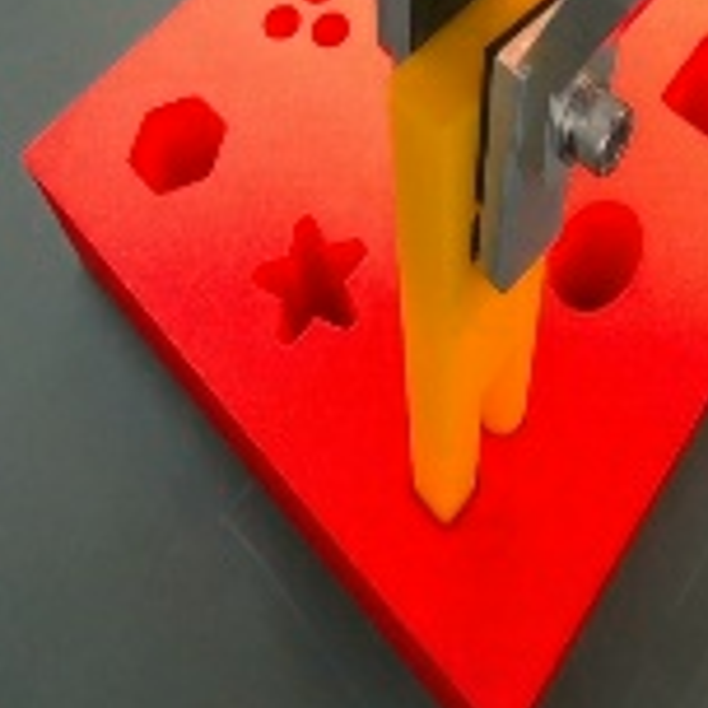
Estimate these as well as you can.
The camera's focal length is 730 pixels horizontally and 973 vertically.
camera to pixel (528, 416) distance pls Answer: around 21.7 centimetres
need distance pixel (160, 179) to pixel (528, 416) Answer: around 16.3 centimetres
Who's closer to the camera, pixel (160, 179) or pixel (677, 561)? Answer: pixel (677, 561)
